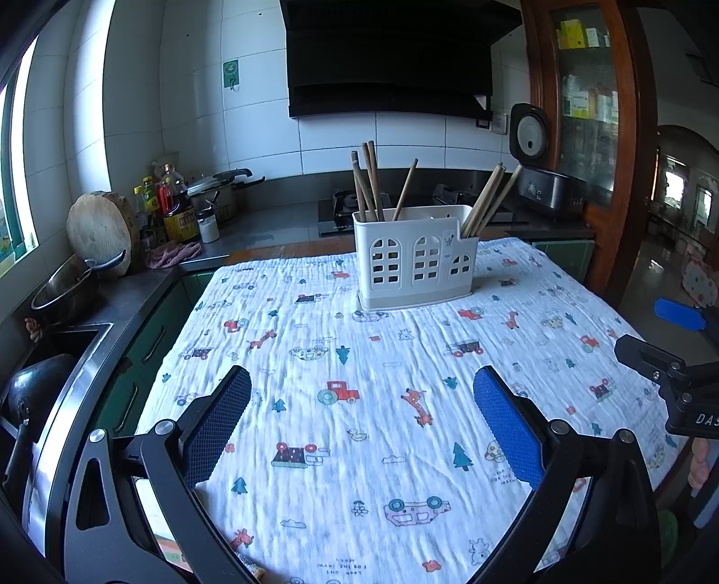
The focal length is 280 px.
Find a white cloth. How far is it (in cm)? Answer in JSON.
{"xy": [403, 432], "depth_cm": 24.8}
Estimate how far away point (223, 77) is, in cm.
80.8
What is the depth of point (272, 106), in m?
0.93
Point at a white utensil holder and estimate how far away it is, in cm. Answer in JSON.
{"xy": [415, 260], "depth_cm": 39.5}
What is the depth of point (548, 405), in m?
0.25
